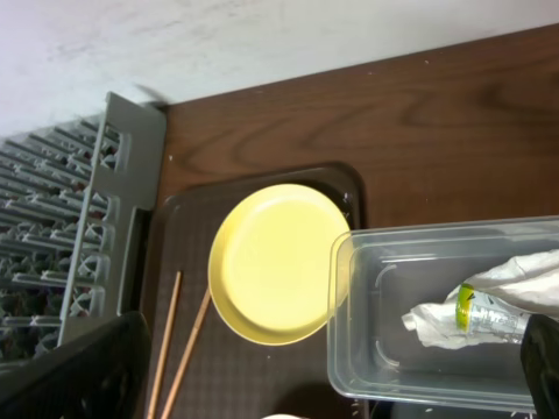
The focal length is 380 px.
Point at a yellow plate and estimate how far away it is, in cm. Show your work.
Pixel: (281, 231)
Edge pixels: (254, 341), (292, 185)
Size in pixels = sqrt((292 - 254)^2 + (341 - 185)^2) = 161 px
Actual size: about 18.6 cm
Distance = focal length * actual size / size in pixels = 380 * 18.6 / 161 = 43.9 cm
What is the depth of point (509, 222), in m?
0.315
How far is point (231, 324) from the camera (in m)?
0.435
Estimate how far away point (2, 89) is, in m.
0.574
